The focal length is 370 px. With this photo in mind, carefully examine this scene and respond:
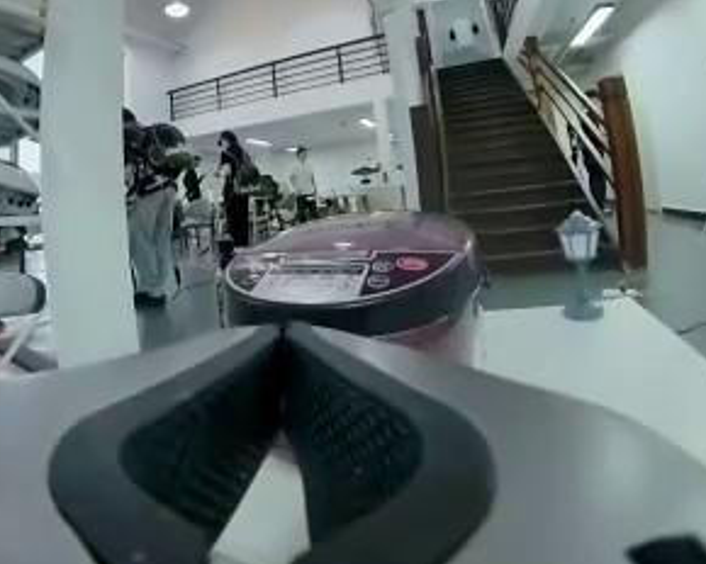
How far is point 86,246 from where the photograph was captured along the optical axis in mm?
1133

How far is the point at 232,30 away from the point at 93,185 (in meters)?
7.652

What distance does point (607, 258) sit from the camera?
8.249 feet

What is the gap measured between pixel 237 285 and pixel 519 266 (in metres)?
2.791

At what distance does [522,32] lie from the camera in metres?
3.684

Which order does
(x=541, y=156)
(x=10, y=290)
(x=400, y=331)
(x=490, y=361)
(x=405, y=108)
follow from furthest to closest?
1. (x=541, y=156)
2. (x=405, y=108)
3. (x=490, y=361)
4. (x=400, y=331)
5. (x=10, y=290)

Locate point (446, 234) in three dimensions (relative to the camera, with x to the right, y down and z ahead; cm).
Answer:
(8.9, -4.2, 35.0)

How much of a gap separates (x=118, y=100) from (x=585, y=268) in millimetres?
1537

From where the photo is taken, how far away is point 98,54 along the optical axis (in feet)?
3.248

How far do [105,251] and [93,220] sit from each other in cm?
12.9

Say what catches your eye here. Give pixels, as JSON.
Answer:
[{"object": "small glass", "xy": [583, 258]}]

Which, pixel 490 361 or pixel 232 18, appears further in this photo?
pixel 232 18

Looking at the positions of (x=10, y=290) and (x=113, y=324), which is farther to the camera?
(x=113, y=324)

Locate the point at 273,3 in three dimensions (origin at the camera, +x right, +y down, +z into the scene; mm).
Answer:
(-1560, -5787, 6096)

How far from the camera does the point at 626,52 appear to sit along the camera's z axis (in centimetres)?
343.4

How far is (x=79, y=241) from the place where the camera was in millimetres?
1106

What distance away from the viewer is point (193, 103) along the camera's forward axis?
7.211m

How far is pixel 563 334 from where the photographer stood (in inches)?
24.59
